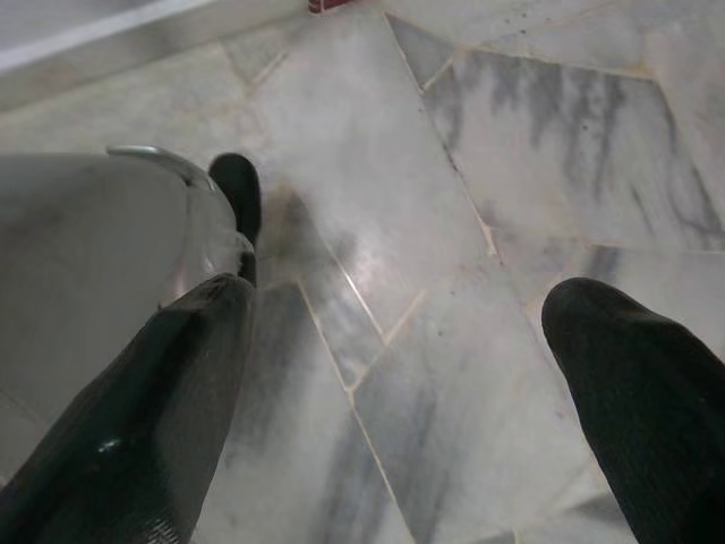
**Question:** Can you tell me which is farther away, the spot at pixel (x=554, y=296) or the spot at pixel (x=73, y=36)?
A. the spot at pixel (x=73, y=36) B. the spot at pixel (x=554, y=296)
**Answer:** A

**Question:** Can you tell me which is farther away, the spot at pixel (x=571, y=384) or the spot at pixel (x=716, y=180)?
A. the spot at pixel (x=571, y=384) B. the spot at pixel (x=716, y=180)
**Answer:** B

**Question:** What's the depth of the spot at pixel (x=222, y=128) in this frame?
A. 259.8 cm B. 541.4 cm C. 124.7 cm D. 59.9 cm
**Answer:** D

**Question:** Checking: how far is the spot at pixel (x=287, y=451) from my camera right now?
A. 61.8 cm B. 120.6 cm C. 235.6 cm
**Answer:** A

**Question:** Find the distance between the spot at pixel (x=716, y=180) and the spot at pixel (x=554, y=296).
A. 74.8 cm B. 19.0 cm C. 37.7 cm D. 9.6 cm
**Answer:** A

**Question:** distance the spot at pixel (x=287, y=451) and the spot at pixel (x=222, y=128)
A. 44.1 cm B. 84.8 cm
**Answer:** A

